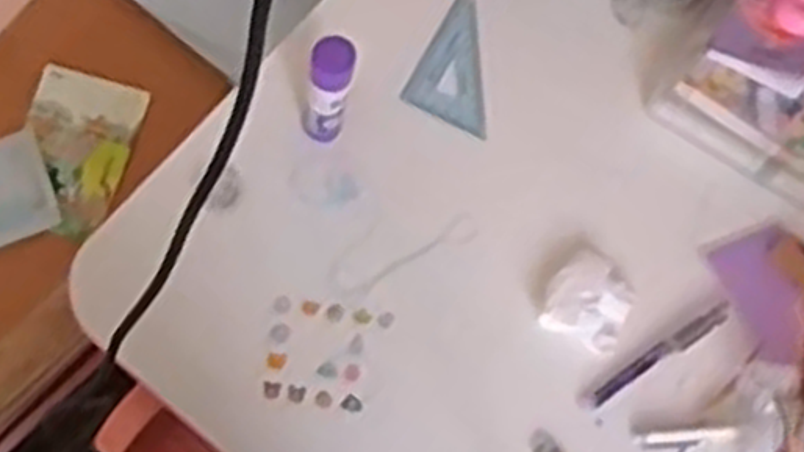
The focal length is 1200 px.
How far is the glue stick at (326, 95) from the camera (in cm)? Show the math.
Opposite edges: (337, 34), (319, 142)
Physical size ~ 7.6 cm
Apparent size = sqrt((337 - 319)**2 + (142 - 34)**2) = 109 px
Depth = focal length * physical size / apparent size = 1200 * 7.6 / 109 = 83.7 cm
